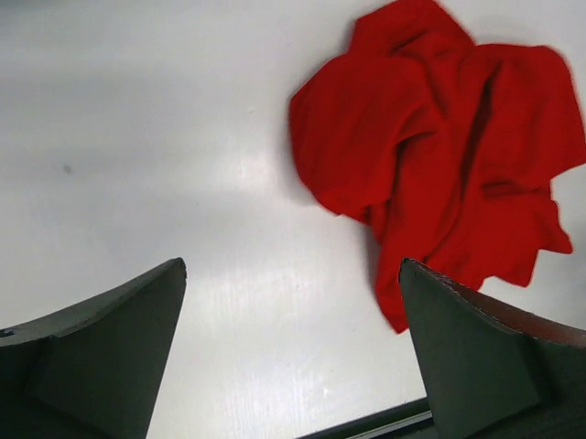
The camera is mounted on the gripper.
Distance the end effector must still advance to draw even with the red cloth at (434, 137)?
0.143 metres
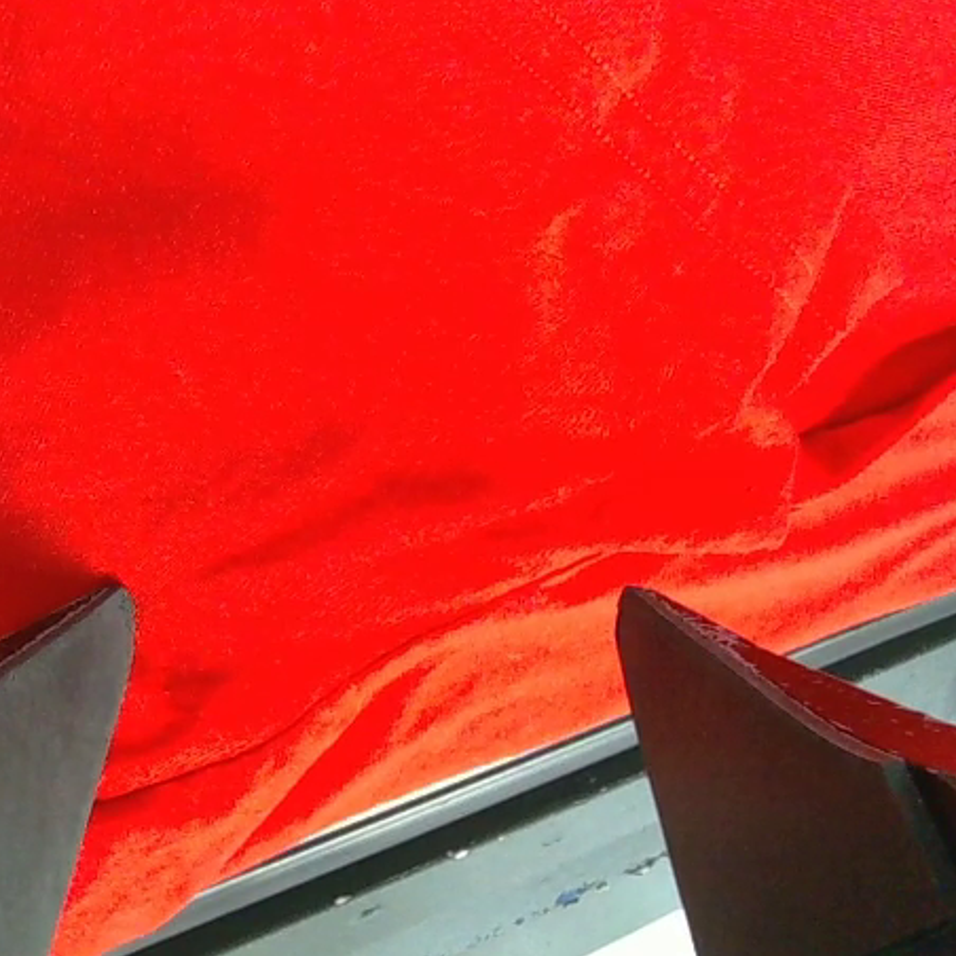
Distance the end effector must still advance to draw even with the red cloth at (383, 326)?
0.033 metres
